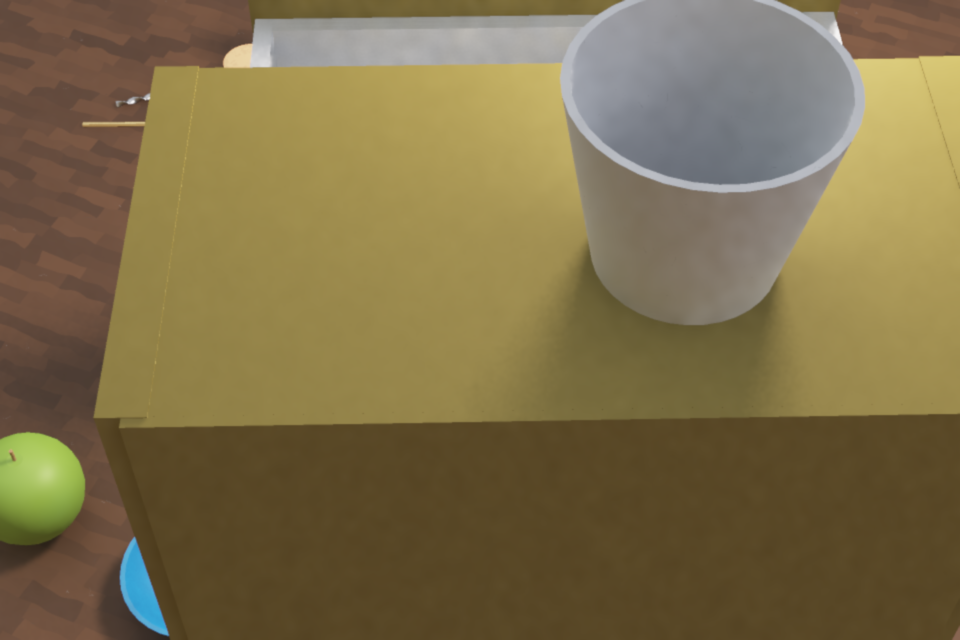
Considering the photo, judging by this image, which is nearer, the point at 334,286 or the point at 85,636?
the point at 334,286

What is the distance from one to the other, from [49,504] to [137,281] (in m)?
0.496

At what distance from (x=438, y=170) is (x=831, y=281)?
0.468 ft

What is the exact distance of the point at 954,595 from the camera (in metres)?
0.555

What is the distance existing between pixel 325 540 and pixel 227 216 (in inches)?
4.63

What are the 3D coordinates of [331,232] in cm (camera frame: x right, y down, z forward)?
(-5.1, -3.0, 51.1)

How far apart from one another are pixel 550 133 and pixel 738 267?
114mm

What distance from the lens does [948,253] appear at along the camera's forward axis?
19.88 inches

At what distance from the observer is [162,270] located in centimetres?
49.9

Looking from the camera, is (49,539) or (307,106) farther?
(49,539)

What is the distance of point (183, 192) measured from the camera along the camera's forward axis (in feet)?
1.715

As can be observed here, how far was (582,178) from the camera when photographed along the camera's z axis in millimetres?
457

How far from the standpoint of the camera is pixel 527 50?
65.7 cm

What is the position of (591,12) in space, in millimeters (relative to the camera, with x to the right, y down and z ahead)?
(49, -135, 652)

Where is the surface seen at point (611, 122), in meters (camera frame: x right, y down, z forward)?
(0.044, -0.065, 0.491)

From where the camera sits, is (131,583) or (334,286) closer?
(334,286)

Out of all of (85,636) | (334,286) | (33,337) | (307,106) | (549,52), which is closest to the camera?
(334,286)

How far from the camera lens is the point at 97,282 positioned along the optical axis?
113.1cm

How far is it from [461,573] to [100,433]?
0.142 m

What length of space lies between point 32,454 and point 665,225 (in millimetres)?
629

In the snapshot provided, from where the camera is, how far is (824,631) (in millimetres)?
575

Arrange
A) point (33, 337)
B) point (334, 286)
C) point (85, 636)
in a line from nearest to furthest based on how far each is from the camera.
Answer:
point (334, 286) < point (85, 636) < point (33, 337)

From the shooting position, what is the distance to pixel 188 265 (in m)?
0.501
